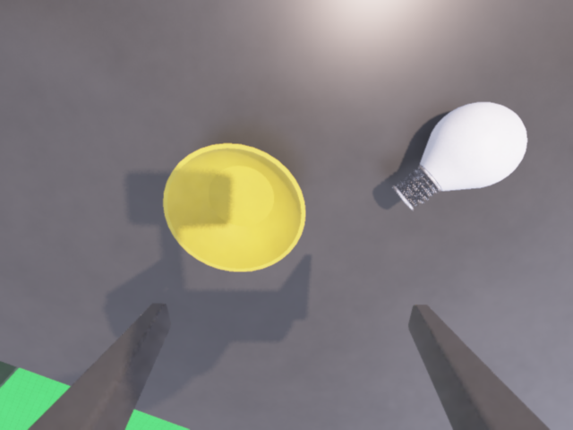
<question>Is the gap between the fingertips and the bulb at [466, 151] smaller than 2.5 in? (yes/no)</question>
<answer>no</answer>
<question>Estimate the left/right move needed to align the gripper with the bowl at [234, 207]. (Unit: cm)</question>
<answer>left: 5.0 cm</answer>
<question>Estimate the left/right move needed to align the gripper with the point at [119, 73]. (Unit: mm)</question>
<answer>left: 129 mm</answer>
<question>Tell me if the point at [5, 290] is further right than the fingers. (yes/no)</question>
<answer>no</answer>
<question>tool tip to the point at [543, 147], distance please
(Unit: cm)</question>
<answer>25.6 cm</answer>
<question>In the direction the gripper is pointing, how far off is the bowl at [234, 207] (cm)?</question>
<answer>14.1 cm</answer>
